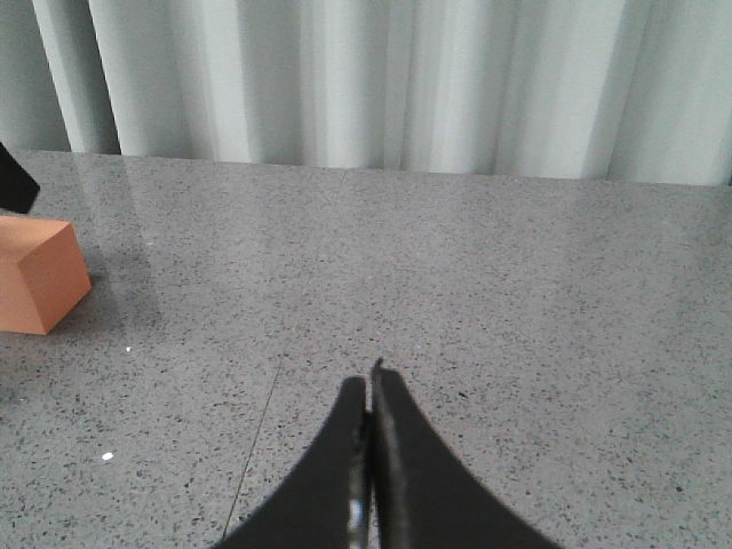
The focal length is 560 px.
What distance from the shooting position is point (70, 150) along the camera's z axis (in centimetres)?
73.8

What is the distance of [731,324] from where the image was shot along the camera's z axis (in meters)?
0.430

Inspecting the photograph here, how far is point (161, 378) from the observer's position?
0.372m

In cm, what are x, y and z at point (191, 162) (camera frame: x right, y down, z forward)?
(-20.4, -11.7, 67.4)

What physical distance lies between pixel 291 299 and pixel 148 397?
131 millimetres

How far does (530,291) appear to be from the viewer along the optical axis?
462 mm

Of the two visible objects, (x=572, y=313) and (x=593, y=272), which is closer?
(x=572, y=313)

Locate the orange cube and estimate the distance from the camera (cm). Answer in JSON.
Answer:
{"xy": [38, 276], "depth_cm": 39.4}

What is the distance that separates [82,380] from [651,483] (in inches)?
13.67

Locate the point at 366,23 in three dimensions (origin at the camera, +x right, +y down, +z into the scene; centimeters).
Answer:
(0.4, -24.8, 59.1)

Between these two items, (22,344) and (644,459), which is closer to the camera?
(644,459)

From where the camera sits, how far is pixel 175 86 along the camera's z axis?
2.211 feet

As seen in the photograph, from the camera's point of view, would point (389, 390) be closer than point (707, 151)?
Yes

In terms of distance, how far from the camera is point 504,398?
0.361 m

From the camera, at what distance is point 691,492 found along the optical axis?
12.03 inches

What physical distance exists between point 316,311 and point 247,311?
0.172 ft

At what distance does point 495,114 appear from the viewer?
647mm

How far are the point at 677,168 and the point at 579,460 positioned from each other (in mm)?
460
